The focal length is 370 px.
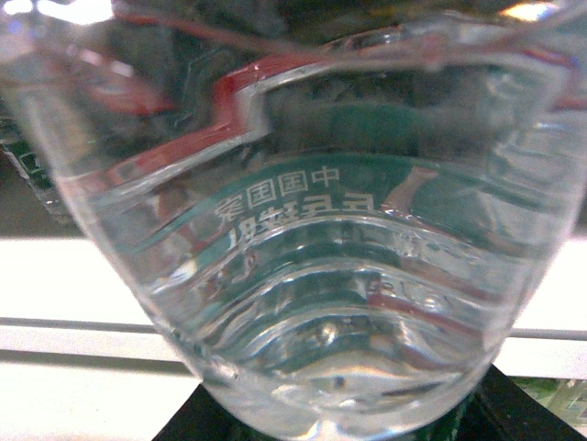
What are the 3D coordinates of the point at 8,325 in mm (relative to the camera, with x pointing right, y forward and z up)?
(-258, 323, -86)

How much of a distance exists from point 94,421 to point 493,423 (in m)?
0.584

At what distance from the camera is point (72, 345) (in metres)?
0.309

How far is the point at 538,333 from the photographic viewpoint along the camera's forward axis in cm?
24.9

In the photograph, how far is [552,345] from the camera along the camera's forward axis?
9.79 inches

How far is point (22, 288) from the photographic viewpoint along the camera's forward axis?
1.170 feet

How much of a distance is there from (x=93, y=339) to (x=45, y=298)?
8.0cm

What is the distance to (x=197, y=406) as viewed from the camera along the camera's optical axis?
0.212 feet

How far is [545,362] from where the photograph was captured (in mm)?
253

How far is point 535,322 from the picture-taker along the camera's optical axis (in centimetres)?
25.3

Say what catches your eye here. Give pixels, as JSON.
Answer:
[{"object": "water bottle", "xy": [312, 258]}]

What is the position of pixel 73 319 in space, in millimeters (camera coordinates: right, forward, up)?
(-197, 317, -79)

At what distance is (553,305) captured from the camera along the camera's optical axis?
0.859 feet
